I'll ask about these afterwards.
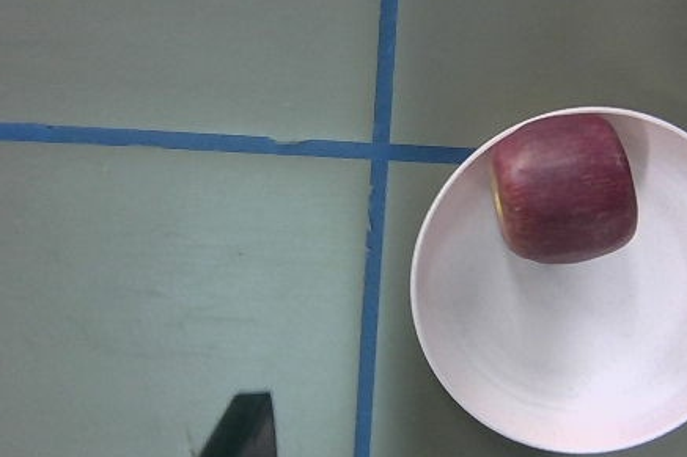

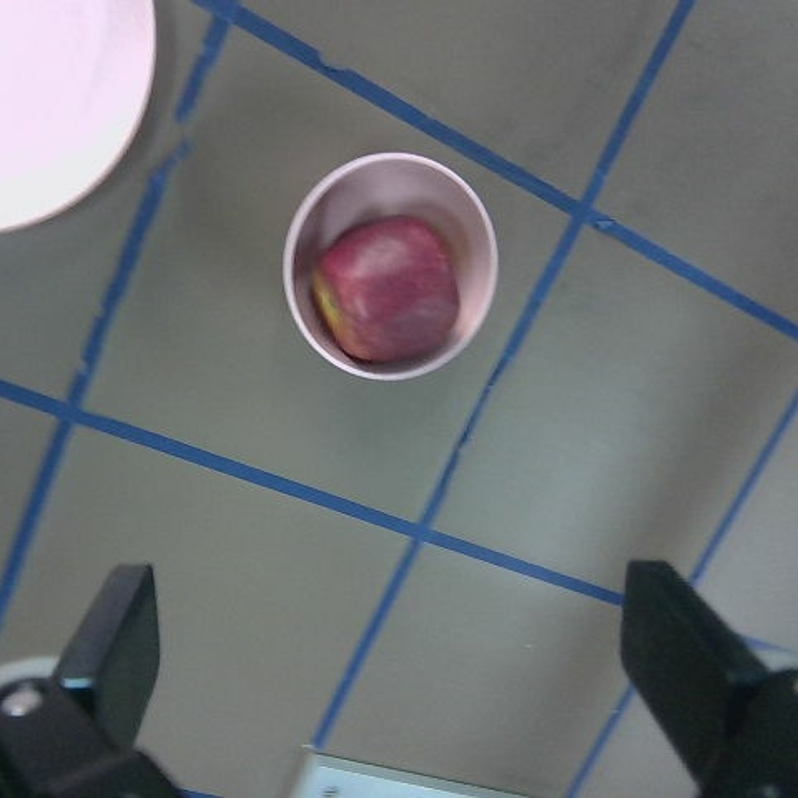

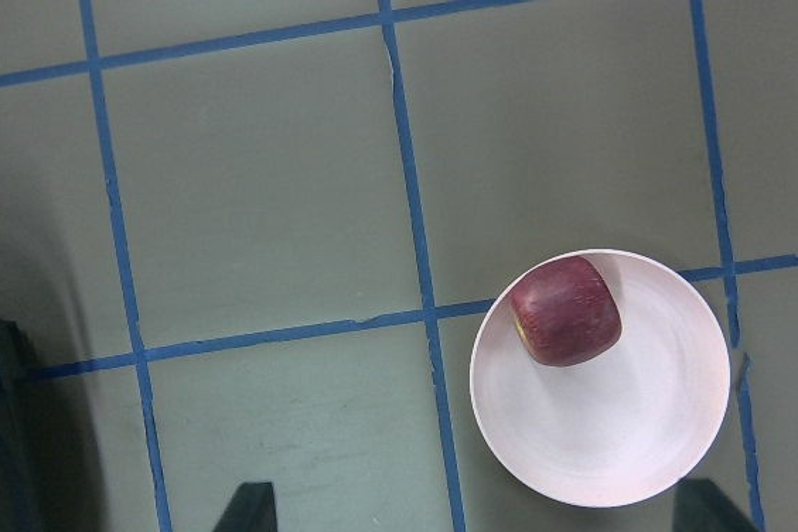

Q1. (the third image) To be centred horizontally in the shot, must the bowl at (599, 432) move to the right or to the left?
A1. left

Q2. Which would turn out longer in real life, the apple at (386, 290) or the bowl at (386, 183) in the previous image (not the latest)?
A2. bowl

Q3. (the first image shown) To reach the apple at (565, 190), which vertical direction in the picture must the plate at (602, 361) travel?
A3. up

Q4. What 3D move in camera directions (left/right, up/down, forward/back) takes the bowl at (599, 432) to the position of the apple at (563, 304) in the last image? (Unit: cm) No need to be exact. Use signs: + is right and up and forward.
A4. -4, +10, -8

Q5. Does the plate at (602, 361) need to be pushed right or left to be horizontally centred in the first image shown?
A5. left

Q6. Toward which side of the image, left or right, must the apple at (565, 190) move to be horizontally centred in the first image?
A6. left

